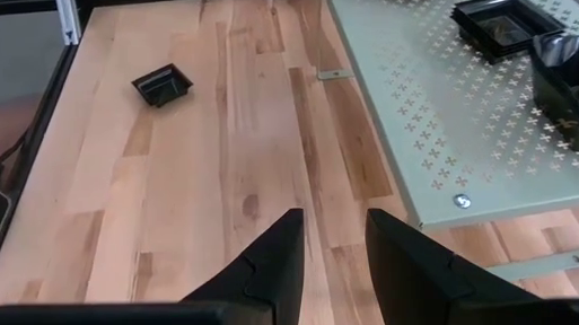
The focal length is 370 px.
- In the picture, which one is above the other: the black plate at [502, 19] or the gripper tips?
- The black plate at [502, 19].
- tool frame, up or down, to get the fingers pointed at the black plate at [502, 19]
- Up.
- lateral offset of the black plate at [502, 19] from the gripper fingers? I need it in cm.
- 15.5 centimeters right.
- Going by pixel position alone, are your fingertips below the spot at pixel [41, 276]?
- No.
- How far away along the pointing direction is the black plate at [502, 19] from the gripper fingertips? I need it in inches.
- Approximately 9.1 inches.
